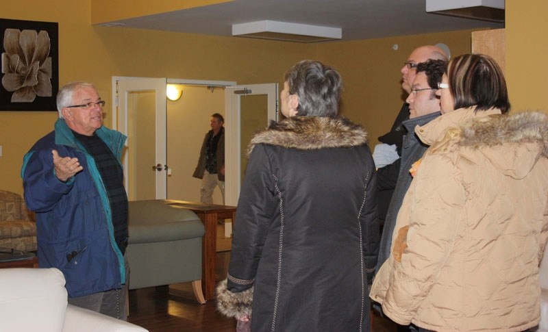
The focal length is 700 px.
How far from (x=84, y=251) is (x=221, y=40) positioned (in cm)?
659

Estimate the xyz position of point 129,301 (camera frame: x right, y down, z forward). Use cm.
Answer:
(-126, 119, 616)

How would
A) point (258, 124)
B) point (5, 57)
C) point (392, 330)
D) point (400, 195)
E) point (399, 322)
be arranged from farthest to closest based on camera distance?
point (258, 124)
point (5, 57)
point (392, 330)
point (400, 195)
point (399, 322)

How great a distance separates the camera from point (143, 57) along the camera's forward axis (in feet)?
29.1

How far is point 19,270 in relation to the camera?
9.10 ft

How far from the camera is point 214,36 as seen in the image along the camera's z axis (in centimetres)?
941

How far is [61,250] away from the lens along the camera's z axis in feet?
10.5

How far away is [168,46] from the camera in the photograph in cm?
903

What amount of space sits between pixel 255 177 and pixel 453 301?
79cm

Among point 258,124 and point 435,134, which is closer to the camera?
point 435,134

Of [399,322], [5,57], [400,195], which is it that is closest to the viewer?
[399,322]

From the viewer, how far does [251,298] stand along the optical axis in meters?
2.61

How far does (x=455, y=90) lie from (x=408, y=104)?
87 centimetres

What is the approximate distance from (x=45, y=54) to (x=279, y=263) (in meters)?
6.44

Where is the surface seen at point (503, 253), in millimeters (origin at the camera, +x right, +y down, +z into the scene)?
(756, 288, 2314)

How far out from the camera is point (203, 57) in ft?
30.7

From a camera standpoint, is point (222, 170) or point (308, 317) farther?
point (222, 170)

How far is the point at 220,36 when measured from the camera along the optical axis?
9.47 m

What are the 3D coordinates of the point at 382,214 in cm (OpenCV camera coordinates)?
(52, 23, 336)

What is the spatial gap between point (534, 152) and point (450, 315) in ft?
1.97

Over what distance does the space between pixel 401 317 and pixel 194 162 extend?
32.2ft

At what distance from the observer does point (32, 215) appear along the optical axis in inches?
308

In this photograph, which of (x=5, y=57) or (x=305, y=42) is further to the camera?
(x=305, y=42)
